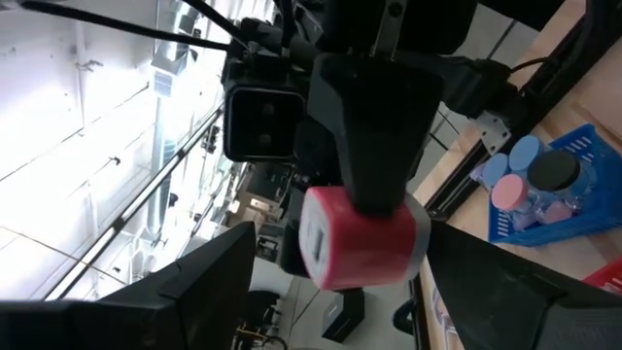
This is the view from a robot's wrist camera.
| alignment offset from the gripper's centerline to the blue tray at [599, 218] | 27.8cm to the right / 9.1cm down |
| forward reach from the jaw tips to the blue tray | 18.7cm |
